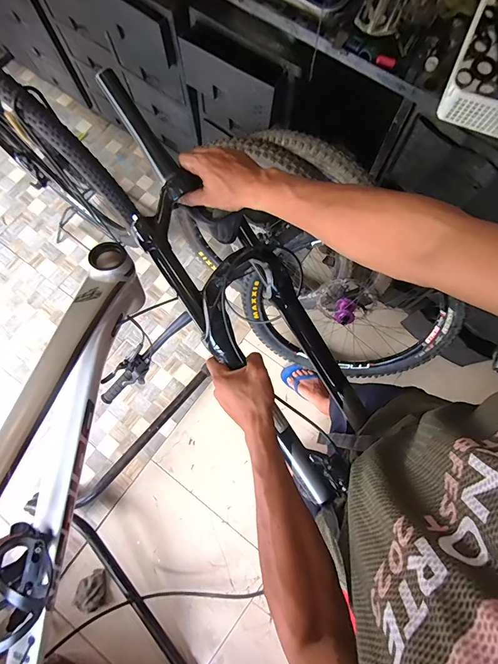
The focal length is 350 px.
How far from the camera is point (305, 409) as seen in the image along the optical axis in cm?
142.5

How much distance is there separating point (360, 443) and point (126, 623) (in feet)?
4.250

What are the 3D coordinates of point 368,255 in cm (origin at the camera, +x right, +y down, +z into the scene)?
(13.4, -8.6, 39.4)

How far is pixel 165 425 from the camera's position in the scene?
138.5 centimetres

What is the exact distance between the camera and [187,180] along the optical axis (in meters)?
0.507

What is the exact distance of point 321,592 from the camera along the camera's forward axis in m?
0.371

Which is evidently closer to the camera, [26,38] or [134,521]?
[134,521]

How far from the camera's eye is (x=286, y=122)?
102.6 cm

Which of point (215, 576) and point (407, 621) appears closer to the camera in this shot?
point (407, 621)

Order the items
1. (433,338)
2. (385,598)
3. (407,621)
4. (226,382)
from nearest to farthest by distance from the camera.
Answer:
(407,621)
(385,598)
(226,382)
(433,338)

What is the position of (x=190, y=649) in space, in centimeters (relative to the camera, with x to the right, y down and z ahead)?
(-20.3, 110.2, 121.2)

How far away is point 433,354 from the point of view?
1176 mm

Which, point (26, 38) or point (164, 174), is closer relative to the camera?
point (164, 174)

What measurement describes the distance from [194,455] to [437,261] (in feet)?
4.049

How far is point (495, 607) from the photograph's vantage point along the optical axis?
0.187 m

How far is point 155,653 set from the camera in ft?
4.109

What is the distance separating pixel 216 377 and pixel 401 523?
29.7 cm

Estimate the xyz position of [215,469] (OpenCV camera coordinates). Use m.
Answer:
(-0.130, 0.537, 1.361)

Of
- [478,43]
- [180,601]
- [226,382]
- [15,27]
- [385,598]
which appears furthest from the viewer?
[15,27]

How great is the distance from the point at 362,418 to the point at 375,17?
0.780 meters

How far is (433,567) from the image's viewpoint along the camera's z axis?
9.07 inches

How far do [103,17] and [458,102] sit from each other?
1.122 m

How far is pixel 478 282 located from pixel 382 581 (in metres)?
0.252
